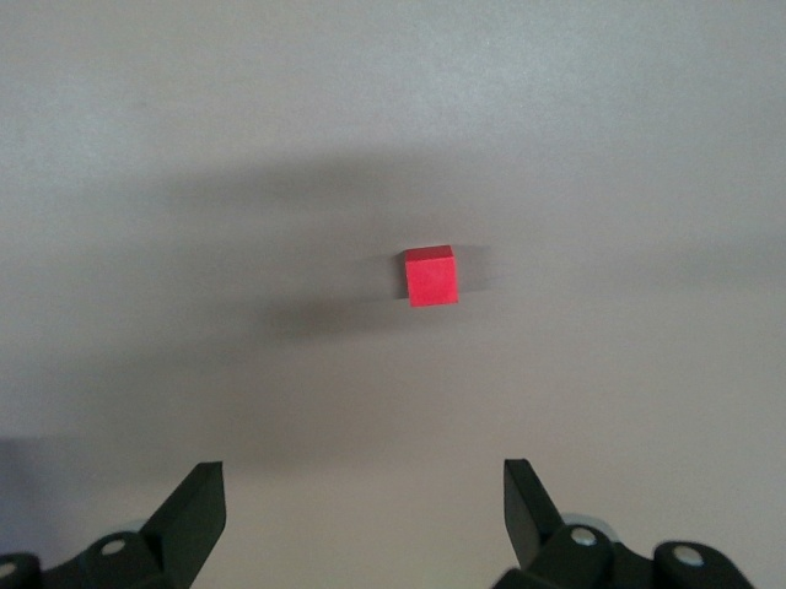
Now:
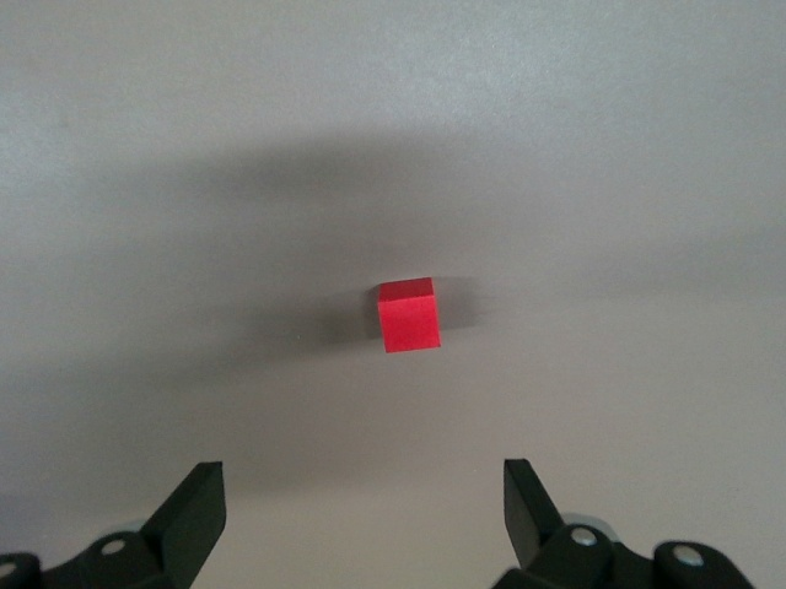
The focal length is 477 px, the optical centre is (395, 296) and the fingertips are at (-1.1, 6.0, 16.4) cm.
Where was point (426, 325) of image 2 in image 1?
[447, 283]
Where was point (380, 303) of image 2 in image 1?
[406, 263]
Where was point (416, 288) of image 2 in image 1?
[438, 252]
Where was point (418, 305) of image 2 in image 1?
[440, 266]
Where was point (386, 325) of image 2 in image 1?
[411, 282]
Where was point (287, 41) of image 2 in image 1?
[337, 39]
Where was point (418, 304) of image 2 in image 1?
[440, 265]
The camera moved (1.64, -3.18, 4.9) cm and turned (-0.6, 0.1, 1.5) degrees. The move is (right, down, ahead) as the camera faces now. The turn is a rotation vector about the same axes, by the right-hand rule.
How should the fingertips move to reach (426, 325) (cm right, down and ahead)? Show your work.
Match in image 1: (447, 283)
Lens distortion: small
Without the rotation = (447, 283) rotated by (0.6, -0.1, -1.5) degrees = (446, 277)
Parallax in y = 277 − 325 = -48 px
Pixels from centre = 277 − 296 = -19 px
Depth = (focal length × move down − pixels from centre × move ahead) ÷ parallax = (477 × (-3.18) − (-19) × 4.9) ÷ (-48) = (-1516.86 − (-93.1)) ÷ (-48) = -1423.76 ÷ (-48) = 29.7 cm
Right of the camera = (x − centre x) × depth ÷ focal length = (426 − 395) × 29.7 ÷ 477 = 1.9 cm
Down from the camera = (y − centre y) × depth ÷ focal length = (325 − 296) × 29.7 ÷ 477 = 1.8 cm
From the fingertips = (right, down, depth) − fingertips = (1.9, 1.8, 29.7) − (-1.1, 6.0, 16.4) = (3.0, -4.2, 13.3) cm
Between the fingers? no
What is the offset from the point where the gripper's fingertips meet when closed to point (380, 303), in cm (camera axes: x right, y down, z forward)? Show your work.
Match in image 1: (406, 263)
Lens distortion: small
Without the rotation = (406, 263) rotated by (0.6, -0.1, -1.5) degrees = (404, 258)
Parallax in y = 258 − 303 = -45 px
Pixels from centre = 258 − 296 = -38 px
Depth = (focal length × move down − pixels from centre × move ahead) ÷ parallax = (477 × (-3.18) − (-38) × 4.9) ÷ (-45) = (-1516.86 − (-186.2)) ÷ (-45) = -1330.66 ÷ (-45) = 29.6 cm
Right of the camera = (x − centre x) × depth ÷ focal length = (380 − 395) × 29.6 ÷ 477 = -0.9 cm
Down from the camera = (y − centre y) × depth ÷ focal length = (303 − 296) × 29.6 ÷ 477 = 0.4 cm
From the fingertips = (right, down, depth) − fingertips = (-0.9, 0.4, 29.6) − (-1.1, 6.0, 16.4) = (0.2, -5.6, 13.2) cm
Between the fingers? no
